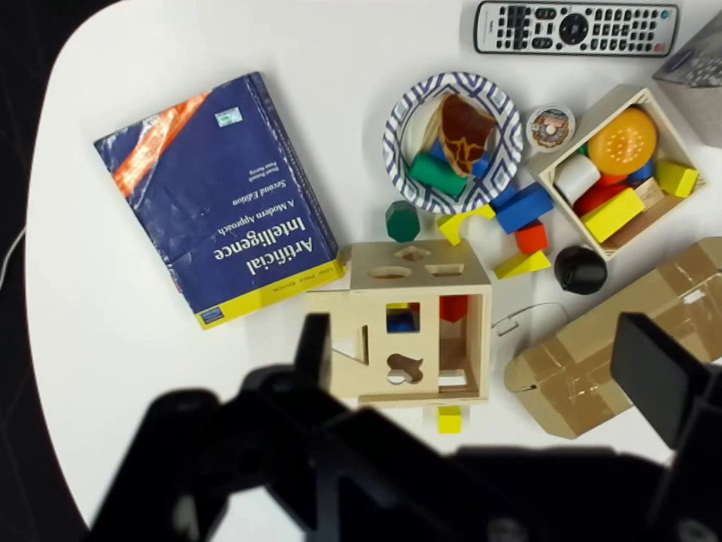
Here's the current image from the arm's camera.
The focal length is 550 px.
What's the range from the camera to point [492, 181]? -> 59.8 cm
What's the range from the camera to the small block tray @ [650, 213]? -> 60.7 cm
What's the range from the camera to the remote @ [574, 30]? -> 56.4 cm
What's the range from the camera to the cardboard package @ [578, 376]? -> 64.9 cm
